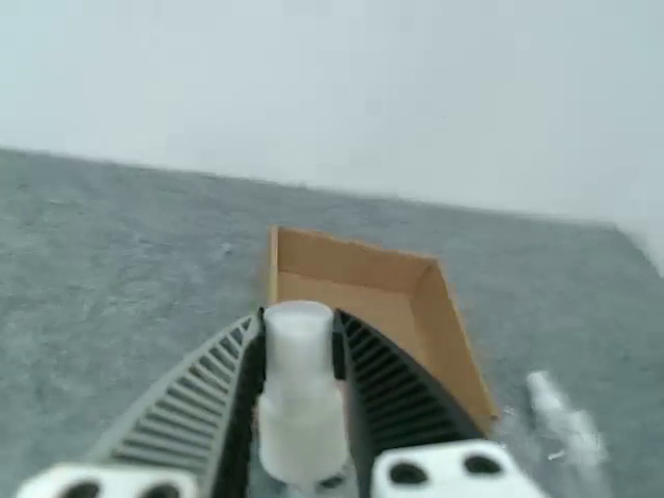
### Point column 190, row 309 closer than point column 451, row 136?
Yes.

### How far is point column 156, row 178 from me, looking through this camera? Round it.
Roughly 52 centimeters.

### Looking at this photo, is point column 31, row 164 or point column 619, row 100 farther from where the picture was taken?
Point column 619, row 100.

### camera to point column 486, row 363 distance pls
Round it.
Roughly 46 centimeters.

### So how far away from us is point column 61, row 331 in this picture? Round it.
Roughly 37 centimeters.

